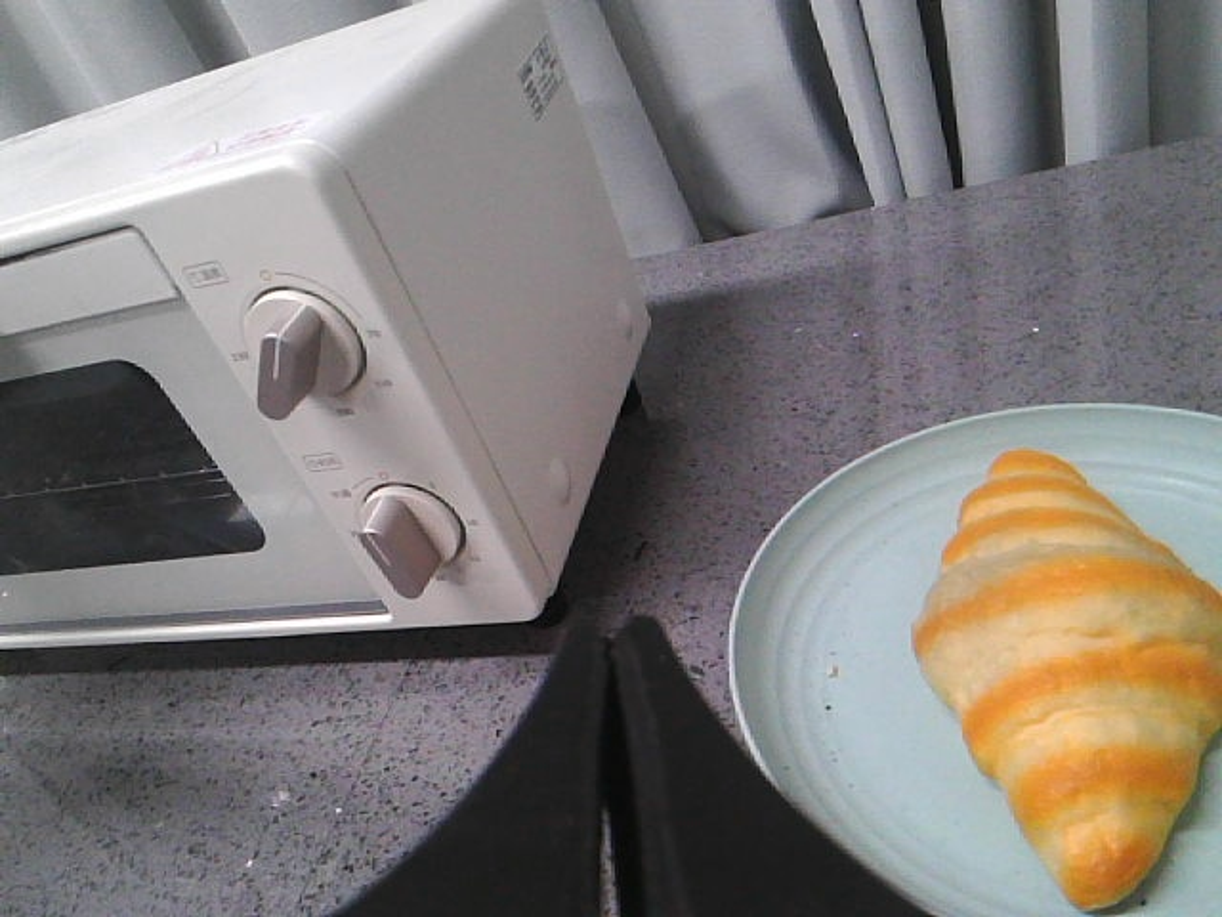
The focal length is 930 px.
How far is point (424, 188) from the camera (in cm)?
29.0
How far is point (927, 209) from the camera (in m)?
0.564
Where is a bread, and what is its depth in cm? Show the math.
Pixel: (1072, 661)
Opposite edges: (983, 772), (1172, 552)
Size in the image = sqrt((1172 - 983)^2 + (772 - 552)^2) = 290 px
Actual size ≈ 7.8 cm
Distance = focal length * actual size / size in the image = 930 * 7.8 / 290 = 25.0 cm
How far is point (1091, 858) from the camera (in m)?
0.219
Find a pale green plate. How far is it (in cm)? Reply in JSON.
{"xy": [858, 669], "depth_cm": 30.6}
